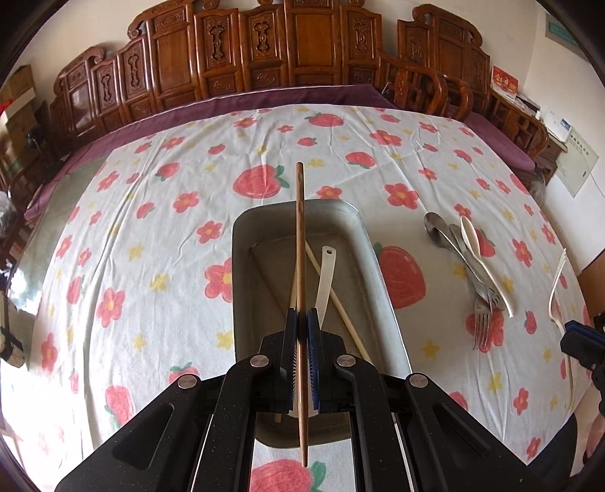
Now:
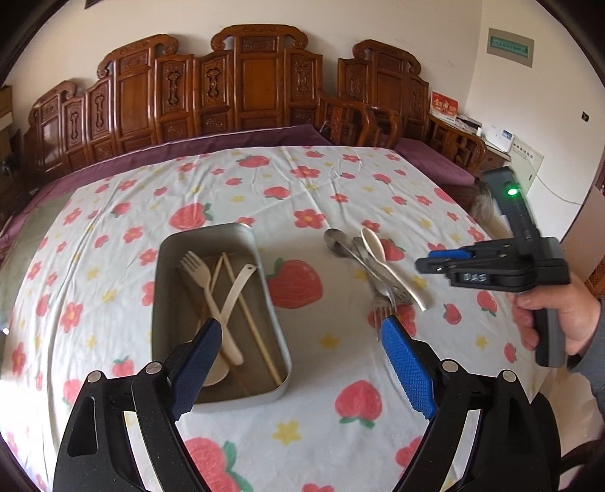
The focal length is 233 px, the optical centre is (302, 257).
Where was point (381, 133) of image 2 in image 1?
[448, 102]
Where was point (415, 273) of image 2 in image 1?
[505, 273]
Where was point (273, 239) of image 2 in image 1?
[366, 218]
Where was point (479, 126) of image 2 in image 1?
[538, 109]
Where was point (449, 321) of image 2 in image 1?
[527, 330]
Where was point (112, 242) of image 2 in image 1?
[159, 212]
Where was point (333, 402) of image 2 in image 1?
hidden
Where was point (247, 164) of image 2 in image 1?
[318, 122]
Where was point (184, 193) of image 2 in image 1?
[247, 152]
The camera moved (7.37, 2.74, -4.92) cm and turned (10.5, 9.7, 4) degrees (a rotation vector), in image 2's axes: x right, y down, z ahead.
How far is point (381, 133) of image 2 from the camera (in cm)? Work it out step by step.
Match in image 1: (448, 102)
Lens distortion: too large to triangulate
Estimated depth ≈ 86.2 cm
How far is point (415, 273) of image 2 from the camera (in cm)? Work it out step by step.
Match in image 1: (505, 273)
Lens distortion: too large to triangulate
Estimated depth ≈ 32.7 cm
